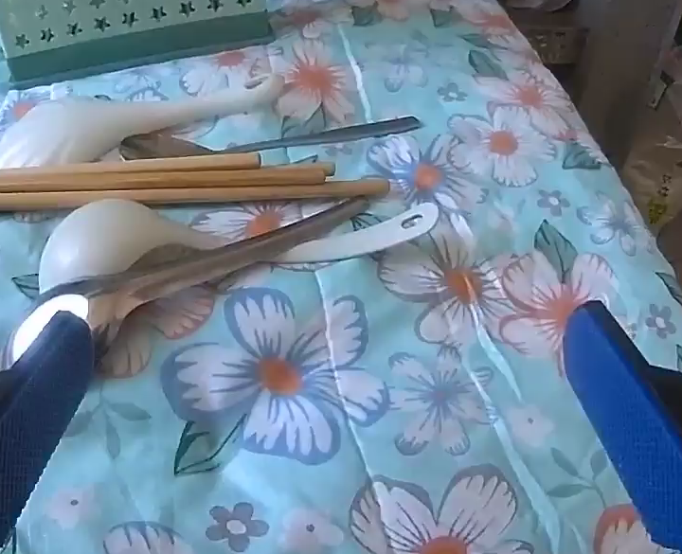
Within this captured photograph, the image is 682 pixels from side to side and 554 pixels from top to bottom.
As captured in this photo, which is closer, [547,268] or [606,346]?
[606,346]

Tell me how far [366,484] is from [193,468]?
0.185 ft

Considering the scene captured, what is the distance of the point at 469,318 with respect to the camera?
240 millimetres

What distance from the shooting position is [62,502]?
168 millimetres

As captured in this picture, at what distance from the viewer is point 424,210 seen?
0.243m

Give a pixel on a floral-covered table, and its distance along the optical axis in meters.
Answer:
(331, 380), 0.214 meters

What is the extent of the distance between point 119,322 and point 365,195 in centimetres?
12.5

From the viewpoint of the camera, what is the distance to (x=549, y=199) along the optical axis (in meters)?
0.285

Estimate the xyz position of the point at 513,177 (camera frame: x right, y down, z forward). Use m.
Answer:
(0.091, -0.050, 0.295)

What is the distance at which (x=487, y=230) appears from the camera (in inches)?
10.65

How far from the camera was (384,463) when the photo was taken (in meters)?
0.189

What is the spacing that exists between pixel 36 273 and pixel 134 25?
180 millimetres

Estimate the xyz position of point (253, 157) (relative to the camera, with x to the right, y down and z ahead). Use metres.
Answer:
(-0.040, -0.054, 0.260)

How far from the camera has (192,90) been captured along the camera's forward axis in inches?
12.11

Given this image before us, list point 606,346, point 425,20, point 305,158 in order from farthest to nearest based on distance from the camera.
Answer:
1. point 425,20
2. point 305,158
3. point 606,346

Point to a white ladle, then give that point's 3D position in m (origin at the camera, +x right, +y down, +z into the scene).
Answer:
[121, 241], at (-0.087, -0.012, 0.221)

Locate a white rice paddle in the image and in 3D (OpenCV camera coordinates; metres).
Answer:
[102,128], at (-0.125, -0.074, 0.279)

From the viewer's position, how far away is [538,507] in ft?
0.593

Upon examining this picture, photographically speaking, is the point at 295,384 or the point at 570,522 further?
the point at 295,384

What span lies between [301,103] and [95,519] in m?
0.238
